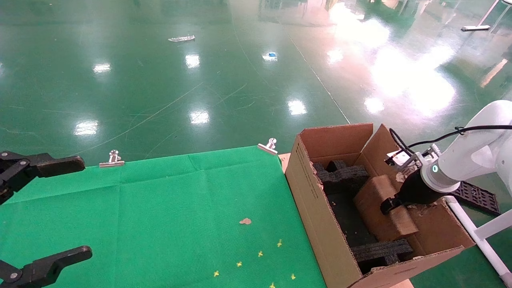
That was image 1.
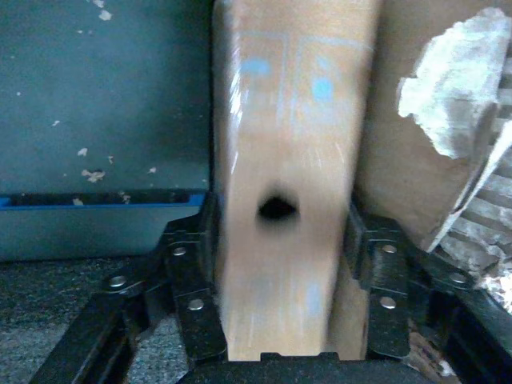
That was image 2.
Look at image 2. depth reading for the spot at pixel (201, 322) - 8.3 cm.
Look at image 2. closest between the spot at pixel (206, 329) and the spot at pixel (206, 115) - The spot at pixel (206, 329).
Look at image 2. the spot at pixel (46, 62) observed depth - 22.8 cm.
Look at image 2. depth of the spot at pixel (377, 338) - 8.0 cm.
